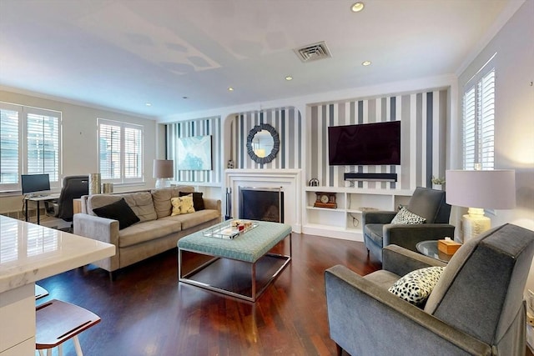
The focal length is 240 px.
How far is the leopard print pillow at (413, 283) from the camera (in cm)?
129.7
